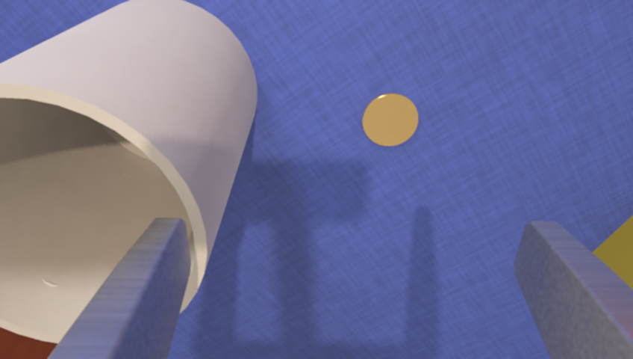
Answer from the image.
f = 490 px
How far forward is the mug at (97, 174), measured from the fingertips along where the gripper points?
about 3.2 in
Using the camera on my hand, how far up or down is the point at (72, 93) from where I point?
up 1.3 in
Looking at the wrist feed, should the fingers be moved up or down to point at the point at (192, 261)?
down
